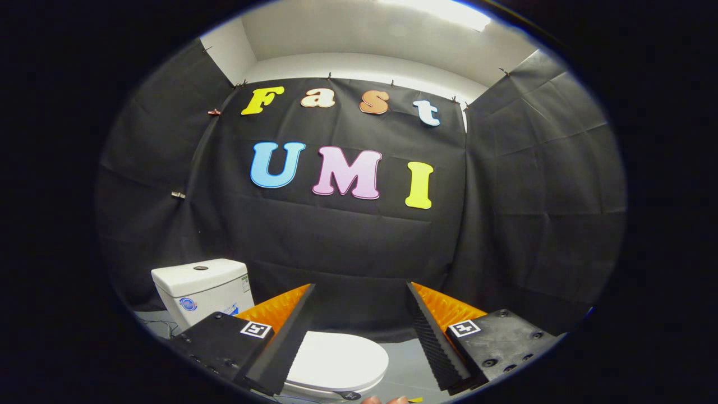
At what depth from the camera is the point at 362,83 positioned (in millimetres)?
1056

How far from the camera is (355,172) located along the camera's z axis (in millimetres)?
973

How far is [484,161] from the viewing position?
910 millimetres

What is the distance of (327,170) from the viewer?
3.136 ft

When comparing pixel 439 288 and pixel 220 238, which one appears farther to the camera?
pixel 439 288

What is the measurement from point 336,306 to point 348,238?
48.8 cm

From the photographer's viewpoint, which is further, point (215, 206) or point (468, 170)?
point (468, 170)

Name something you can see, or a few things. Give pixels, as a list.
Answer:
- white cistern (199, 289)

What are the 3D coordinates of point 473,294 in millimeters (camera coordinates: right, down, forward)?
(613, 578, 751)

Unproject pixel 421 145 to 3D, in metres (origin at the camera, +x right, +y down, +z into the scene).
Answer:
(0.362, -0.431, 1.042)

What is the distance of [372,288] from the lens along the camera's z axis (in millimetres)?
930

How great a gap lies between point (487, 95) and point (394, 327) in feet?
6.67

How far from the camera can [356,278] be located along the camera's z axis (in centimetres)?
92.3

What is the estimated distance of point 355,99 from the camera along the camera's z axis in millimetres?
1031

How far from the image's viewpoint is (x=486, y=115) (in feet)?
2.92

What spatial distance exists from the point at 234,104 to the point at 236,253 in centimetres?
126.7

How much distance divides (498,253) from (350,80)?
1.62m
